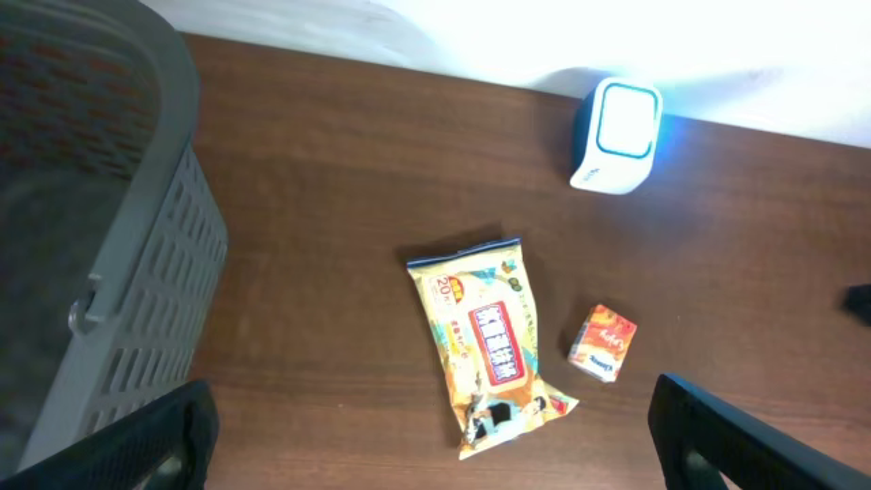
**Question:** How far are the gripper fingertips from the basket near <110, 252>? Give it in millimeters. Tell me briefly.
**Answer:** The fingertips are 192 millimetres from the basket near <110, 252>.

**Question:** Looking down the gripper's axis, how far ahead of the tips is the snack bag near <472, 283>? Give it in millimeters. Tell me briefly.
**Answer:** Something like 359 millimetres.

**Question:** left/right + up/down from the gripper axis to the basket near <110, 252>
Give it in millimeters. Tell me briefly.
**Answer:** Go 154 millimetres to the left and 21 millimetres down.

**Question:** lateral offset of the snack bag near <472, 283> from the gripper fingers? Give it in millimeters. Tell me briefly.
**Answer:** Around 39 millimetres to the right.

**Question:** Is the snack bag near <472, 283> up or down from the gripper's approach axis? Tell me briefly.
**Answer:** Move down.

